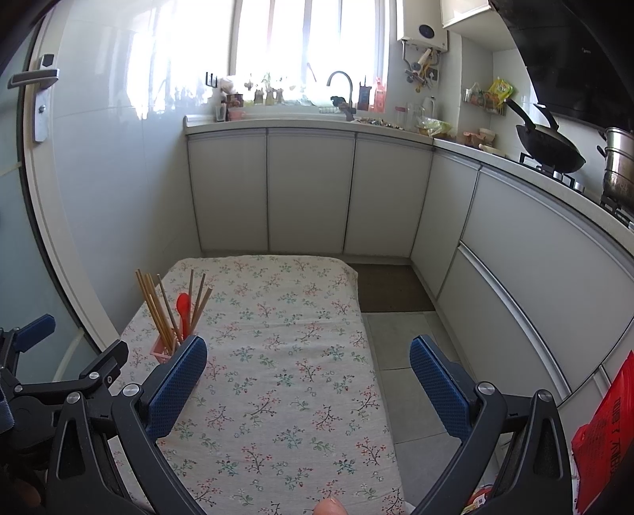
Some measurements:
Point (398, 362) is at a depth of 86.7 cm.
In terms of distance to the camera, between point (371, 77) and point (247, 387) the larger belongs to point (371, 77).
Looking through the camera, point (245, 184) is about 111.8 cm away.
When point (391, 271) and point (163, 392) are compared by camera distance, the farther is point (391, 271).
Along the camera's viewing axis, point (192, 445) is 31.7 cm out.
